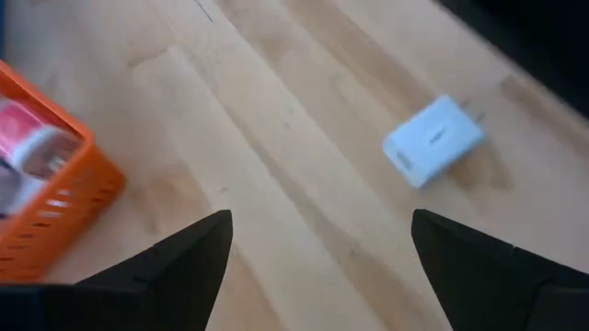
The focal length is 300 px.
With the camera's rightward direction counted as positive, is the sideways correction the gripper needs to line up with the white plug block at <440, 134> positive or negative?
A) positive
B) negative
A) positive

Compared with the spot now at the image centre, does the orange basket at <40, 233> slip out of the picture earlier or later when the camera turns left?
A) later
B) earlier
A) later

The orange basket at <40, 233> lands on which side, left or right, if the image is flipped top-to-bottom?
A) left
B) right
A) left

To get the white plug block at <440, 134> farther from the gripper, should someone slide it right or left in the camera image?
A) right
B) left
A) right

